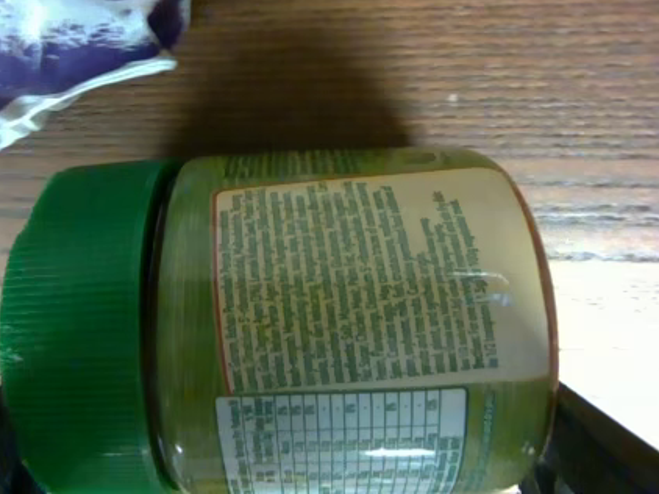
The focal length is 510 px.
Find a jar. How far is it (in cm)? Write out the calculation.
Position in the image: (278, 308)
Endpoints: (0, 323), (553, 319)
Span in pixels = √((553 − 0)² + (323 − 319)²) = 553 px
Real span ≈ 8.1 cm
Depth = focal length × real span ÷ span in pixels = 510 × 8.1 ÷ 553 = 7.5 cm
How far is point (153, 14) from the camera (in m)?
0.08
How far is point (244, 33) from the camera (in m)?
0.12
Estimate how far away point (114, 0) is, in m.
0.07
